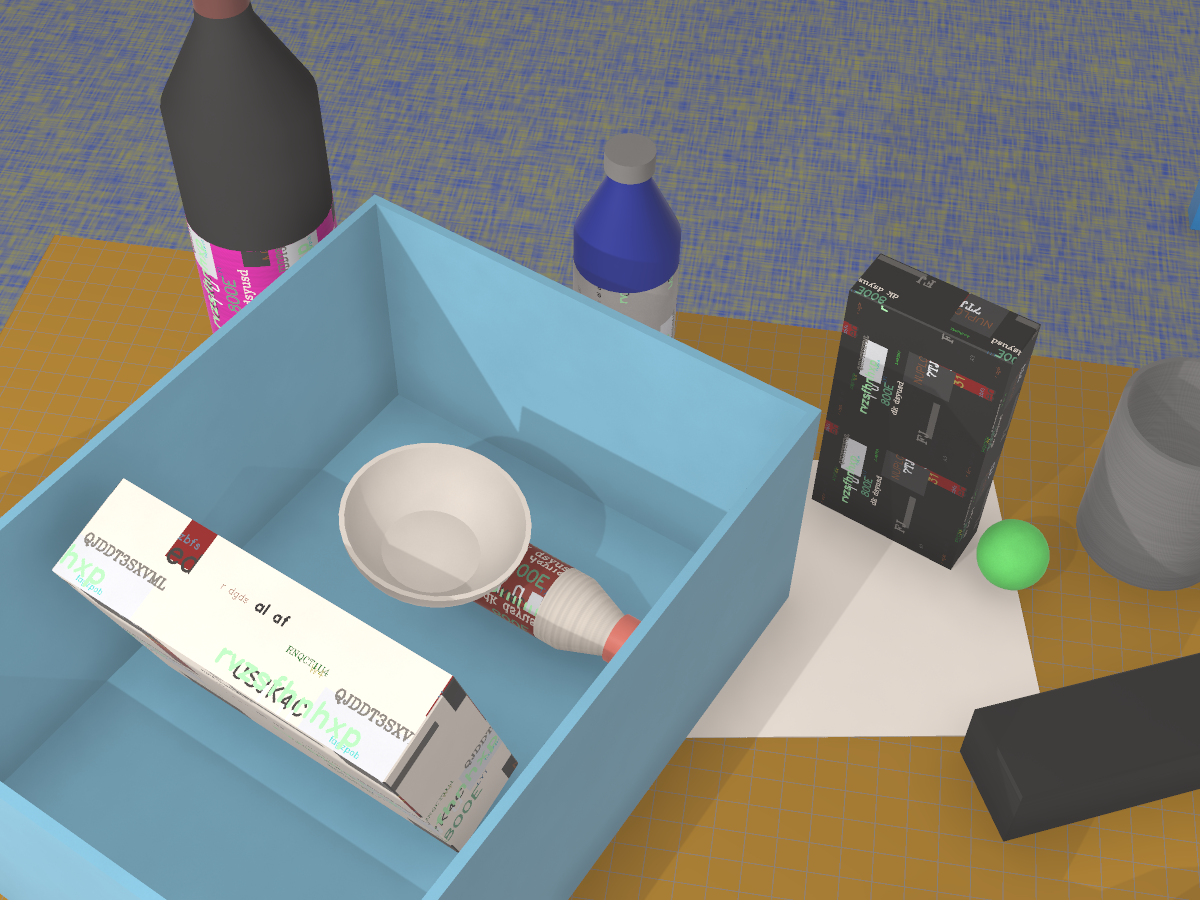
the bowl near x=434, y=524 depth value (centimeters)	95.8
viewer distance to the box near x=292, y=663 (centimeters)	77.7
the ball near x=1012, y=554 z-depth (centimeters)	97.2
